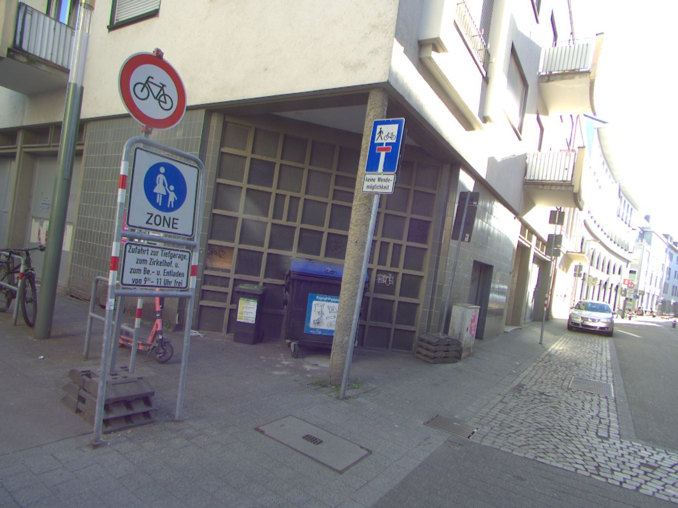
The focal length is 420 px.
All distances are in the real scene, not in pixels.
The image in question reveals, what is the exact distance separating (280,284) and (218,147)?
2.45 metres

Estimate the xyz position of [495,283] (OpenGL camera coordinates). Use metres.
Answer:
(4.22, -0.76, -11.23)

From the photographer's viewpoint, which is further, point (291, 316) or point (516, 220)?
point (516, 220)

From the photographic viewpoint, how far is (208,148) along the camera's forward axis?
7063 millimetres

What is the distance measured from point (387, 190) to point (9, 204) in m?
12.5

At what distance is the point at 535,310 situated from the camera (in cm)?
2118

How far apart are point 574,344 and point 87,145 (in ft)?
48.0

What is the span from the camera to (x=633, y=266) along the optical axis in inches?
2875

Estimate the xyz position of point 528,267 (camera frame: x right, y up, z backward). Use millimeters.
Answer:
(7140, -483, -15672)

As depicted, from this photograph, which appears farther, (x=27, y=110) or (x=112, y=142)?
(x=27, y=110)

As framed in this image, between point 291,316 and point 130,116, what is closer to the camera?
point 130,116

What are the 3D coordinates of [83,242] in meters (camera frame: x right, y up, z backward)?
(-5.35, 0.23, -8.80)

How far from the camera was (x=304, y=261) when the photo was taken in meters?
6.47

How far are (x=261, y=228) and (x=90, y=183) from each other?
4316mm

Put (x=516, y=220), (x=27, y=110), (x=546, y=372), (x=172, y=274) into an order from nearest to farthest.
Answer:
(x=172, y=274) → (x=546, y=372) → (x=27, y=110) → (x=516, y=220)

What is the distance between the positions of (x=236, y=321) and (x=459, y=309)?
13.7 feet

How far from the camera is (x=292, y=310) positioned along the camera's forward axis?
6294 mm

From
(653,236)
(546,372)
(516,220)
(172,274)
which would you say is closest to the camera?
(172,274)

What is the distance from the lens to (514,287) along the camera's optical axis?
1578cm

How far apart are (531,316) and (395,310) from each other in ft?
48.9

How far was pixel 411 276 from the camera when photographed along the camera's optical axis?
25.8 feet

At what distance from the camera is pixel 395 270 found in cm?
774

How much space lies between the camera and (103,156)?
28.3ft
